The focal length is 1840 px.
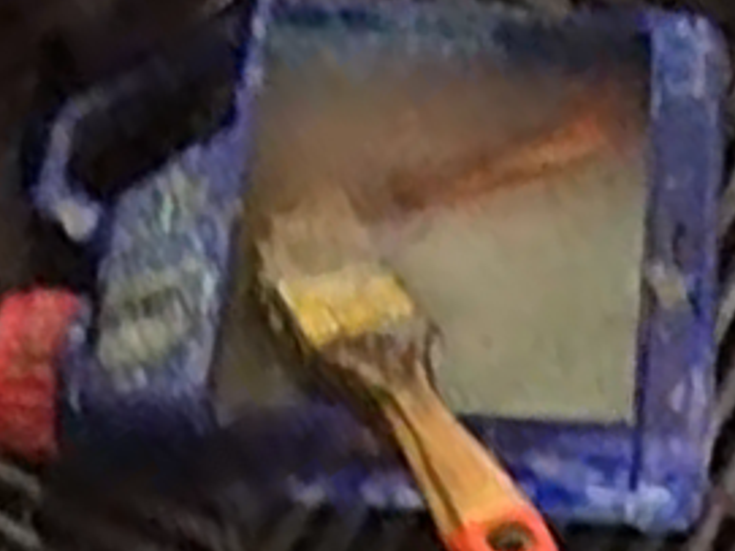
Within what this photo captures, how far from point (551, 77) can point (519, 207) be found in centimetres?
4.1

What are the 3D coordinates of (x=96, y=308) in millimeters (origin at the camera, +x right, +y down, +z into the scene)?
(-70, 9, 495)

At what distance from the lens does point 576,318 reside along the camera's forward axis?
1.708ft

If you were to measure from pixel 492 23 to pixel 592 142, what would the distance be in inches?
1.81

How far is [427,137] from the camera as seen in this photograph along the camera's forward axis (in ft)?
1.775

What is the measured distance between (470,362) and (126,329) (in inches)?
3.83

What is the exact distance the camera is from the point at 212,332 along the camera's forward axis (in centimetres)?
48.9

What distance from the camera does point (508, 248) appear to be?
0.534m

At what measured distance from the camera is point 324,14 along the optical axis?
1.755ft

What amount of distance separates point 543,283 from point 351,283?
0.061 m

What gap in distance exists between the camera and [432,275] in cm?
53.3

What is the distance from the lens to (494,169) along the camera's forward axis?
542 millimetres

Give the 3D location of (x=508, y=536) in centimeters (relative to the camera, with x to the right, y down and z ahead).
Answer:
(3.2, 5.9, 41.4)

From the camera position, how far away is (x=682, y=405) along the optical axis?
1.559 ft

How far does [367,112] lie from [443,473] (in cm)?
13.8

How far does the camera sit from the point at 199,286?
492 millimetres

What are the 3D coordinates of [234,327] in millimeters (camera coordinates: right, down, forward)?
(-34, 14, 492)

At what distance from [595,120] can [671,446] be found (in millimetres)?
114
